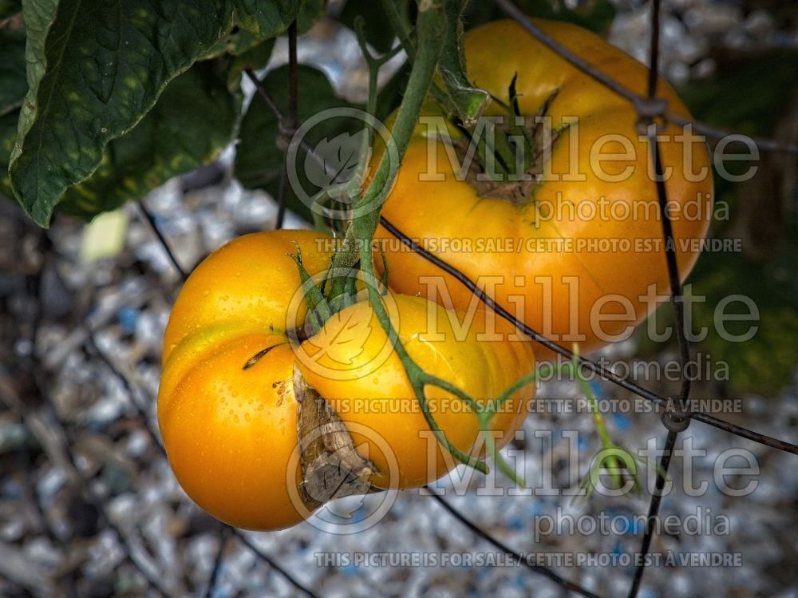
Operator: Report the depth value at the large heirloom tomato at column 337, row 362. (Unit: cm) Return JSON.
Robot: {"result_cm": 33.2}
Operator: Guess how far the point at column 348, row 330 is from the lens. (Unit: cm) Return JSON.
Robot: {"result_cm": 33.4}
Operator: At what distance from the camera does the dark green leaf at column 162, row 143 appear? (Unit: cm) Return JSON.
Robot: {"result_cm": 41.9}
Operator: ok so the point at column 76, row 90 and the point at column 483, row 3, which one is further away from the camera in this shot
Return JSON.
Robot: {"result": "point at column 483, row 3"}
